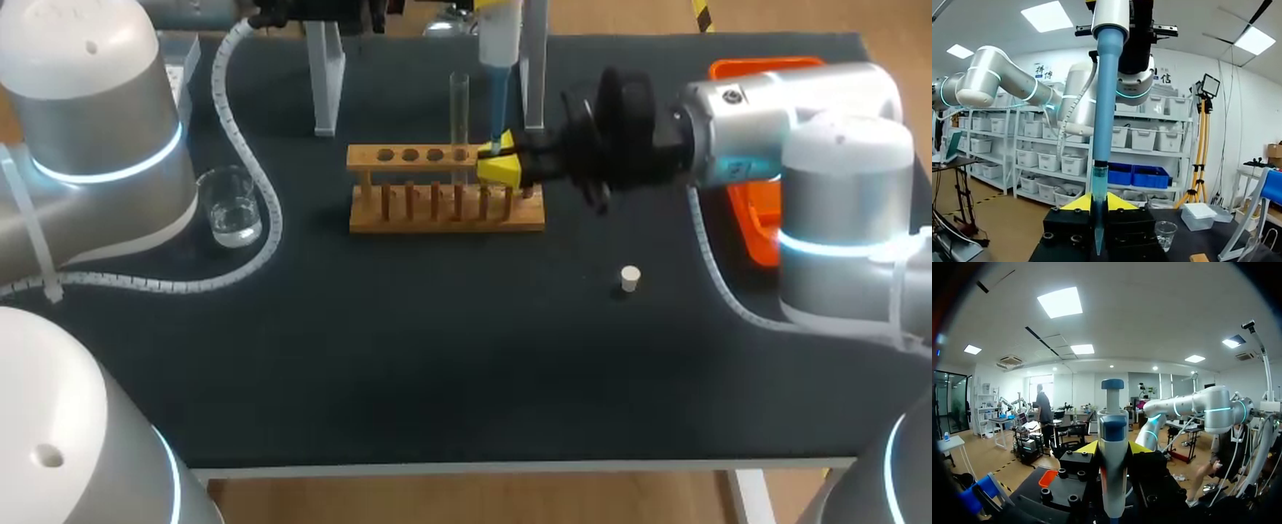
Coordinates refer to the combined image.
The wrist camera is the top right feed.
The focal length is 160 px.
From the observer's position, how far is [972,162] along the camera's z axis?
102.0 cm

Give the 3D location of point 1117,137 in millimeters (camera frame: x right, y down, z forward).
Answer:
(123, 67, 1782)

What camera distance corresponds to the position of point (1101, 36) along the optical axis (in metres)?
0.086

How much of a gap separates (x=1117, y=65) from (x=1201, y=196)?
2681 millimetres

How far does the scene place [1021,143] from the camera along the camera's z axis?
2.485 m

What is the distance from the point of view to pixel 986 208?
1436mm

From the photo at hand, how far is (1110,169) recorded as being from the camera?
2153mm

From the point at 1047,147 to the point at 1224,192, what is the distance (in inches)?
123.23

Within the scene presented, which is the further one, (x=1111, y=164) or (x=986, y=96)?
(x=1111, y=164)

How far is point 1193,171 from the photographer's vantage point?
163.4cm

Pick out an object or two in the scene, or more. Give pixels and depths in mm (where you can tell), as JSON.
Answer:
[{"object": "beaker", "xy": [1164, 233]}, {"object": "pipette", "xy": [1104, 73], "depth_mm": 85}]

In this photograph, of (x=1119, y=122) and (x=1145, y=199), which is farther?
(x=1119, y=122)

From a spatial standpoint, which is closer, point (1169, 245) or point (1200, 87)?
point (1169, 245)

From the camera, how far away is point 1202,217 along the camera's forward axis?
429 mm

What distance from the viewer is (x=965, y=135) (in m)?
2.536

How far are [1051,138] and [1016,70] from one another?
1.659 m

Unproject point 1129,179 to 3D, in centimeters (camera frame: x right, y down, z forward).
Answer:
(25.4, 54.3, 173.1)

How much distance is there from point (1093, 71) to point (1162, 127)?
1570 mm
